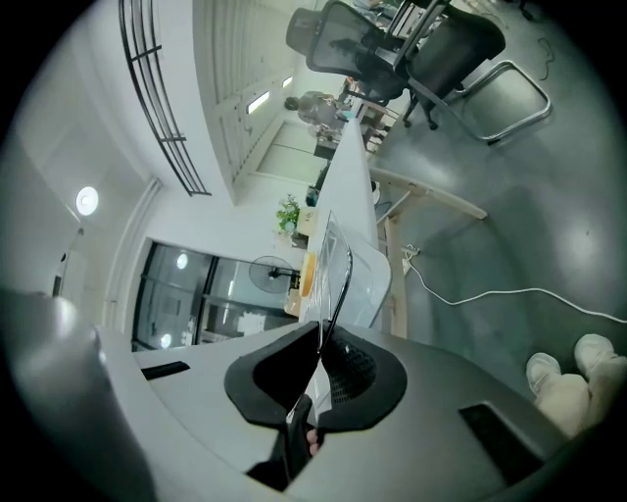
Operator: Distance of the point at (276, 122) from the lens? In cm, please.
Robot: 441.4
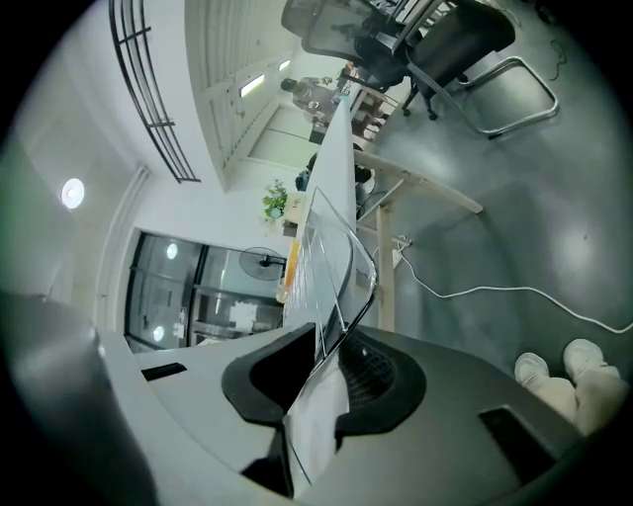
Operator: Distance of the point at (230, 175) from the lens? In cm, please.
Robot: 296.2
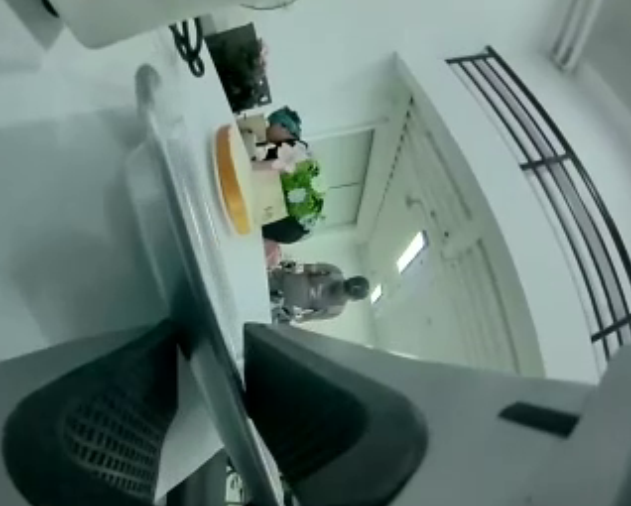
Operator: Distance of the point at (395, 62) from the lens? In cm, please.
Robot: 309.8
